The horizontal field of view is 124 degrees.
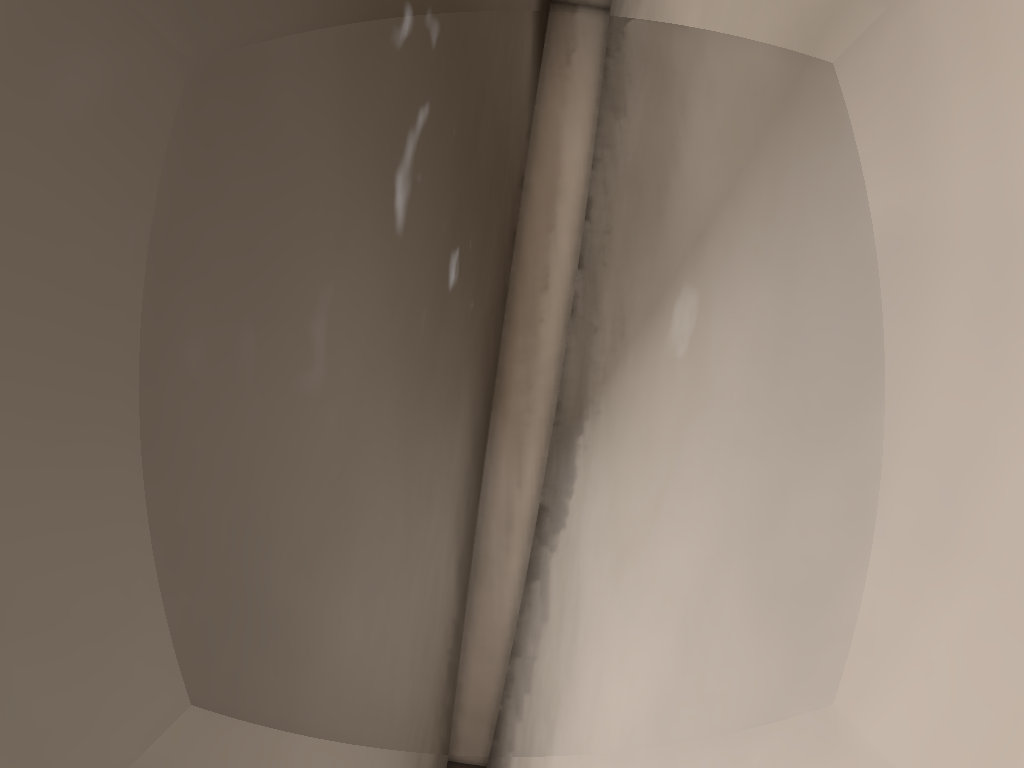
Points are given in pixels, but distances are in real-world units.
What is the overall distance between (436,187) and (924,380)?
0.25 metres

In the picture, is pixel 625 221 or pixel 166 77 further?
pixel 625 221

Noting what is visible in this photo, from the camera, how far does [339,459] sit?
17.4cm

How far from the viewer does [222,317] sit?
8.8 cm

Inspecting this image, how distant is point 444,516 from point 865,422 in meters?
0.47

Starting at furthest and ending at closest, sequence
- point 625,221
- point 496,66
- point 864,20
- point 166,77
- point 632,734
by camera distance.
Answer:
point 625,221
point 496,66
point 632,734
point 864,20
point 166,77

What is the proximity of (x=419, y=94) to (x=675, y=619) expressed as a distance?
0.873 feet

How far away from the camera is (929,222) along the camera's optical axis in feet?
0.24

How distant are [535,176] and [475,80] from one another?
30.22 inches

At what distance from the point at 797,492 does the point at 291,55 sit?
17.8 centimetres

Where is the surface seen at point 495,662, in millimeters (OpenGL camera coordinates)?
(-50, -849, -1278)

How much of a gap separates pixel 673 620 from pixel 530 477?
0.97m

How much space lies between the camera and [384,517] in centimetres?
25.2

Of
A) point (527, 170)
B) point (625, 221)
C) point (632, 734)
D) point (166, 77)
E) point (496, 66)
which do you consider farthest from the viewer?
point (527, 170)

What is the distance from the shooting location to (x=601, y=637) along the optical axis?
1.013 feet

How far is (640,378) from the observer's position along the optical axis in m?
0.34

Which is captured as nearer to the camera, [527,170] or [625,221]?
[625,221]

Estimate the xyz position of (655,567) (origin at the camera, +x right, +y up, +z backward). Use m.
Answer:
(0.076, -0.098, -0.232)

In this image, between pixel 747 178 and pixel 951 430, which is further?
pixel 747 178

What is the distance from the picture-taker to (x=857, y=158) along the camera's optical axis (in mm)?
98

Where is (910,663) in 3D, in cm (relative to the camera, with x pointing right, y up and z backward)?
(7.8, -5.5, -5.8)

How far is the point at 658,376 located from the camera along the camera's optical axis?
0.957 feet

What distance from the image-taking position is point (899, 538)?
0.07 meters
